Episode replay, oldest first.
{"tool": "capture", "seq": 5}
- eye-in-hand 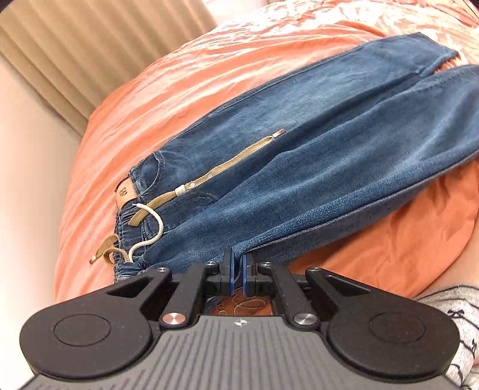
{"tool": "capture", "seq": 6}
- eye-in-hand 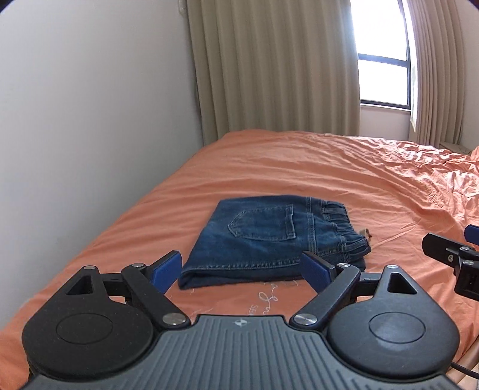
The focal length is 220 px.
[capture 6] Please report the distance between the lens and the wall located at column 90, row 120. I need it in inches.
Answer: 33.6 inches
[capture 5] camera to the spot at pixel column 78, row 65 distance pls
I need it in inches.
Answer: 44.7 inches
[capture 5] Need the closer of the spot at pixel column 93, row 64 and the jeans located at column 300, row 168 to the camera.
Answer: The jeans located at column 300, row 168
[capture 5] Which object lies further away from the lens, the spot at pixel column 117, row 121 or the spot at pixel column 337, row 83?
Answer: The spot at pixel column 117, row 121
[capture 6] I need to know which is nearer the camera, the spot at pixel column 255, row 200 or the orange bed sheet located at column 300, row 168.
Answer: The spot at pixel column 255, row 200
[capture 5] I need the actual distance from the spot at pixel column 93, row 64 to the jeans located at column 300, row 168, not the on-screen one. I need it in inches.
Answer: 69.8 inches
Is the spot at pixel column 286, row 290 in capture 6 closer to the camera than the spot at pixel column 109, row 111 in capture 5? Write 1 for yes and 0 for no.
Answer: 1
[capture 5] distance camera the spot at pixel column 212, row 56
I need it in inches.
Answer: 25.9 inches
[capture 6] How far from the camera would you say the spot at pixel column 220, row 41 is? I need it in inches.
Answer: 62.6 inches
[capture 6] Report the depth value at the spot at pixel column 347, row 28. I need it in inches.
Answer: 49.8 inches
